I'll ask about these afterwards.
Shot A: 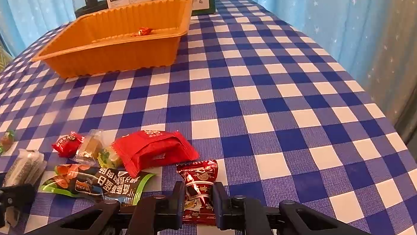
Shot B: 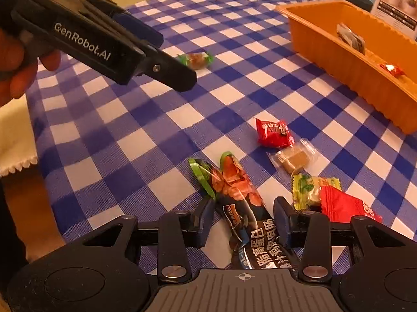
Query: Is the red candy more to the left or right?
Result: right
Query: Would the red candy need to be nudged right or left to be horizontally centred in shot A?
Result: right
